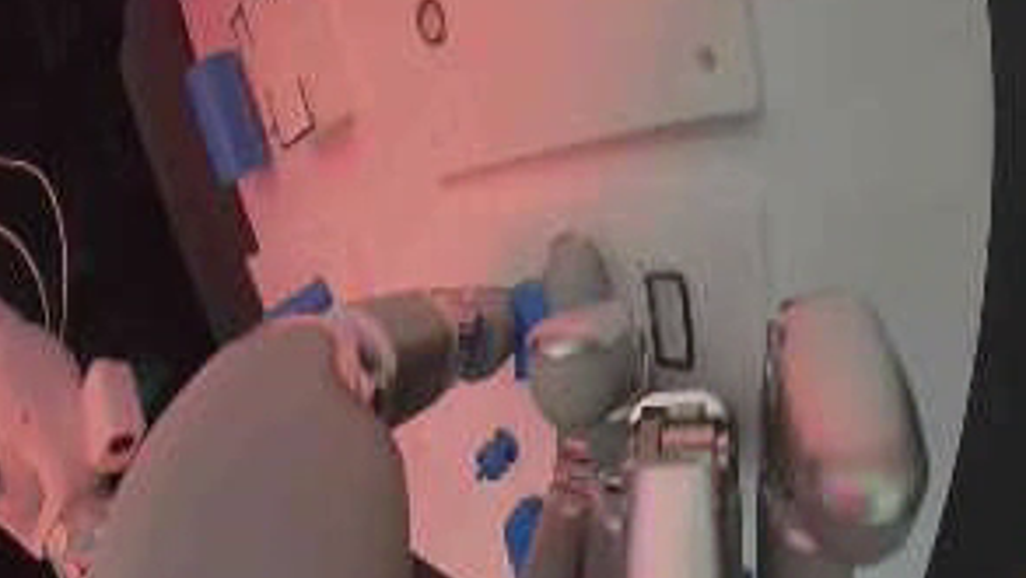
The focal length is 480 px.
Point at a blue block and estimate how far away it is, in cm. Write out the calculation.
Position in the image: (222, 99)
Endpoints: (206, 57), (245, 173)
Size in pixels = √((245 − 206)² + (173 − 57)²) = 122 px
Actual size ≈ 5.7 cm
Depth = focal length × actual size / size in pixels = 480 × 5.7 / 122 = 22.4 cm
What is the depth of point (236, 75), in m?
0.22
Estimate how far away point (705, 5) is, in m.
0.08
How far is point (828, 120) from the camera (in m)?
0.08
